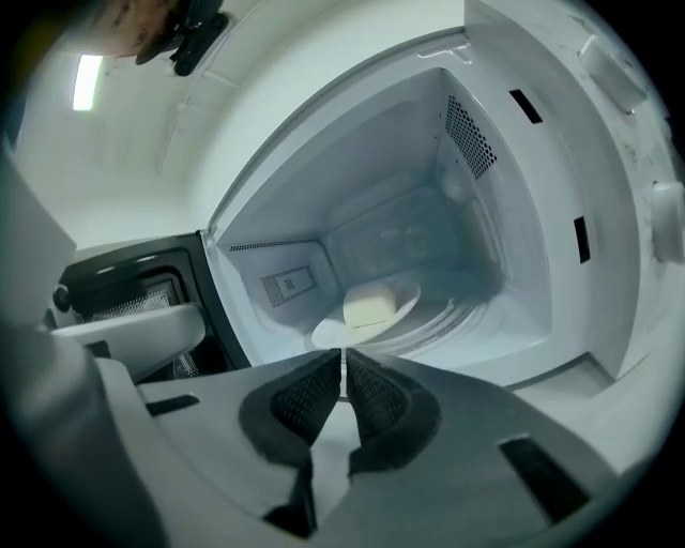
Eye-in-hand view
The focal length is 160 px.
what depth is the spot at x=267, y=240 at
Round it.
=> about 25 centimeters
The spot at x=481, y=347 — depth? Round it.
=> about 8 centimeters
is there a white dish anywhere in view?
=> Yes, under the pale block.
Which of the spot at x=276, y=157 or the food seen at x=371, y=304 is the shorter distance from the camera?
=> the spot at x=276, y=157
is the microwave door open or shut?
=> The microwave door is open.
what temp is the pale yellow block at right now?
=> Can't tell from a photo.
